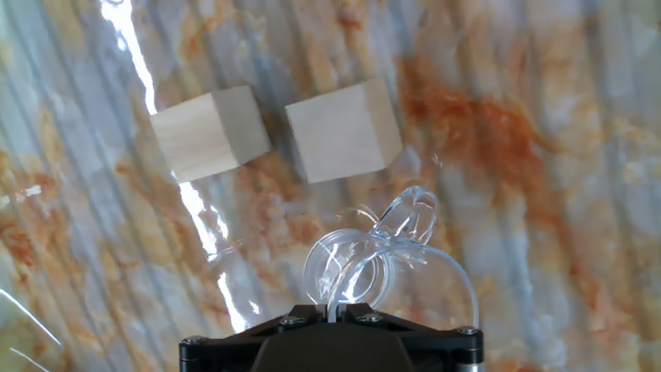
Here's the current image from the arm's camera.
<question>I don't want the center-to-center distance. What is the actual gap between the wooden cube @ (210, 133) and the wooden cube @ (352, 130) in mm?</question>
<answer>Roughly 51 mm.</answer>
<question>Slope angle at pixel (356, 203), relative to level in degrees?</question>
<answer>Roughly 0 deg.</answer>
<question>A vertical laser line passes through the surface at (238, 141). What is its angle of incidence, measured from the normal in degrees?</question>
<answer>Roughly 90 deg.</answer>
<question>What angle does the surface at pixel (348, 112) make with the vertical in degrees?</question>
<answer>Roughly 89 deg.</answer>
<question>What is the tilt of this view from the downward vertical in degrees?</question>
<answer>Roughly 26 deg.</answer>
